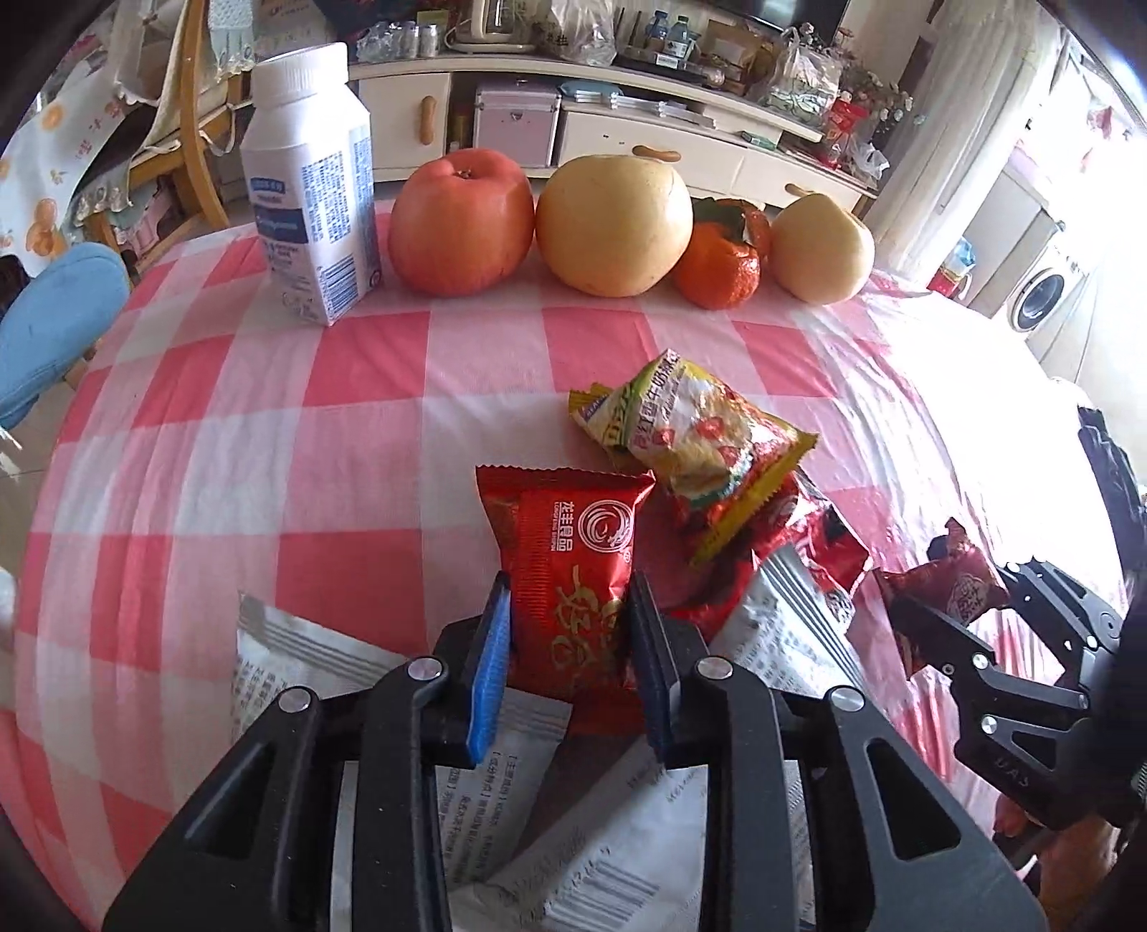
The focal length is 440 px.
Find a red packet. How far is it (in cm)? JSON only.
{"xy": [563, 525], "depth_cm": 11.7}
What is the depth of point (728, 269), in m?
0.211
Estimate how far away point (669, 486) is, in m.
0.141
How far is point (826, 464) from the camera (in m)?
0.195
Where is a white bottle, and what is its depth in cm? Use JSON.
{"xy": [305, 147], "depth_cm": 10.6}
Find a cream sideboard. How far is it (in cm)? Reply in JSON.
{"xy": [412, 121], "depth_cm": 81.2}
